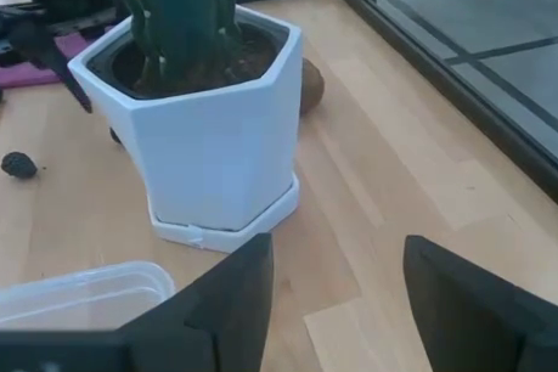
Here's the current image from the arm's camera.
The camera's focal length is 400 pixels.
- Is the target, the dark berry at (17, 165), left or right of where the fingers are?
- left
- I want to know how far the dark berry at (17, 165) is from the camera.
- 0.352 meters
